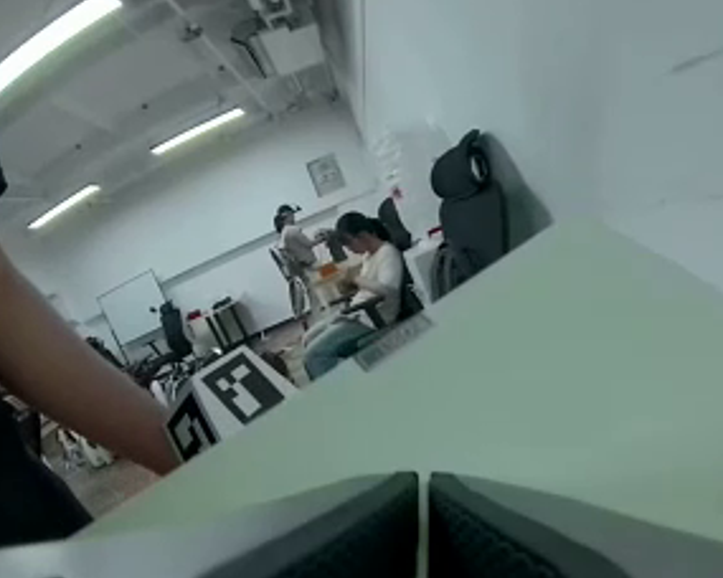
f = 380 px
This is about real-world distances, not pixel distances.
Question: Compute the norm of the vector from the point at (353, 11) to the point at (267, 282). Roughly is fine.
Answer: 361cm

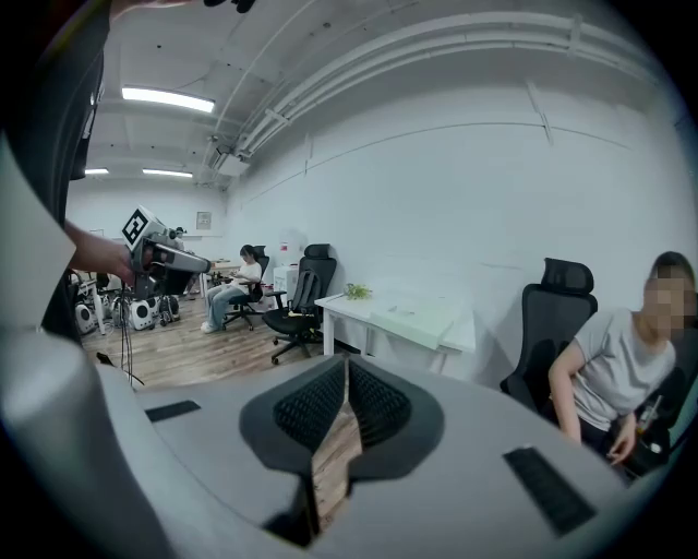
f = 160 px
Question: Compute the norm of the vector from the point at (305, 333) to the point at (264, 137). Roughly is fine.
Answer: 282cm

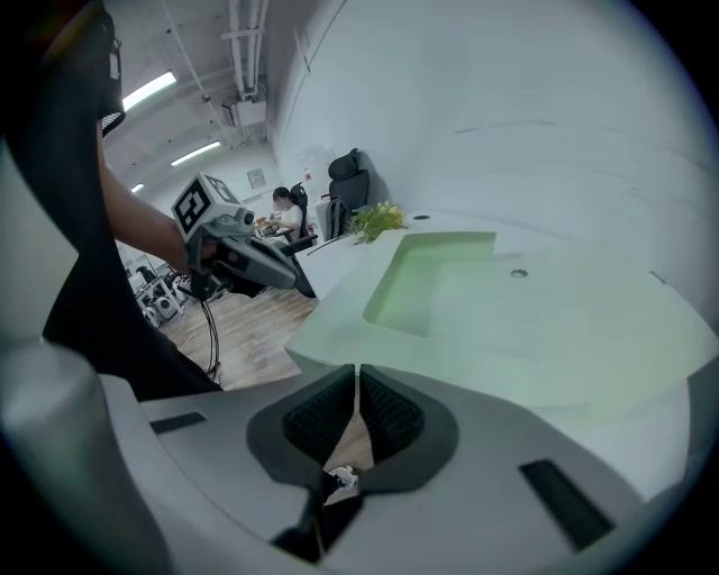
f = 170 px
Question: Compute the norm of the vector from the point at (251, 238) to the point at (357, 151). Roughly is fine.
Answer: 110cm

